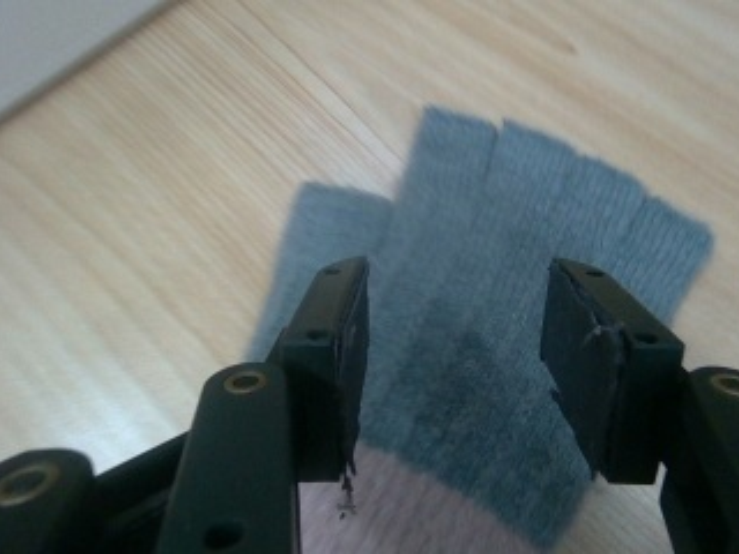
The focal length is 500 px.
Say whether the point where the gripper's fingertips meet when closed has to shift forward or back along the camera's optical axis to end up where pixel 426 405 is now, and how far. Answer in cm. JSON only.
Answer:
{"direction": "forward", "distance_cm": 2.2}

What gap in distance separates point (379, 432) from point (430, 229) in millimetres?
61

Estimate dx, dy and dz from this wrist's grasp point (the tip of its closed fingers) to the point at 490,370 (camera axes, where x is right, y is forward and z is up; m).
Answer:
(0.016, 0.023, -0.019)

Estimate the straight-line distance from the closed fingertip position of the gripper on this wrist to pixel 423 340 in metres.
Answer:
0.030

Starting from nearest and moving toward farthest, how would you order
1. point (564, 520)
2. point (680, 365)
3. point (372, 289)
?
point (680, 365) < point (564, 520) < point (372, 289)

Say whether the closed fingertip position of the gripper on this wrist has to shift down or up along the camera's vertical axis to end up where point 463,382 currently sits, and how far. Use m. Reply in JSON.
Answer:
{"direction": "down", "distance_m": 0.022}

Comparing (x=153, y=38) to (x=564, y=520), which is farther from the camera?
(x=153, y=38)

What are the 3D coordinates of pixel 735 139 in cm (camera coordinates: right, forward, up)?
(12.2, 15.7, 4.6)

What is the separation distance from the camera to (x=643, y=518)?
0.393ft

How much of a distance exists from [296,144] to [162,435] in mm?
95

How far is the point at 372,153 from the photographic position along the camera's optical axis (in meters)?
0.163

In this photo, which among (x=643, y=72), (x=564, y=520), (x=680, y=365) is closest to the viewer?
(x=680, y=365)

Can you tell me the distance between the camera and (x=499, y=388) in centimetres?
13.2

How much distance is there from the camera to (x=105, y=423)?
0.454ft

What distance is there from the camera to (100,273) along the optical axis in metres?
0.154

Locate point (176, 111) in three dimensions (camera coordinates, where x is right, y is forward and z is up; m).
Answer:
(-0.064, 0.173, 0.056)

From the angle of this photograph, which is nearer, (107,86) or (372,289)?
(372,289)

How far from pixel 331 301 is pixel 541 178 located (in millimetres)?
98

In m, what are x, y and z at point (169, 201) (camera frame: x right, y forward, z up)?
(-0.062, 0.161, 0.023)

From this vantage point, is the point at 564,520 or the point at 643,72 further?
the point at 643,72

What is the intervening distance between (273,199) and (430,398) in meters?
0.077

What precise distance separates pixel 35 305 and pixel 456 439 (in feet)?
0.411

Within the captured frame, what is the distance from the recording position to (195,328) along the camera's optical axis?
0.146 metres

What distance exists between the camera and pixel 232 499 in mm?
49

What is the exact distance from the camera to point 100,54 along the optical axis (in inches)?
7.21

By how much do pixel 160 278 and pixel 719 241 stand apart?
16.8 centimetres

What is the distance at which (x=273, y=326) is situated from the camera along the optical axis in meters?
0.144
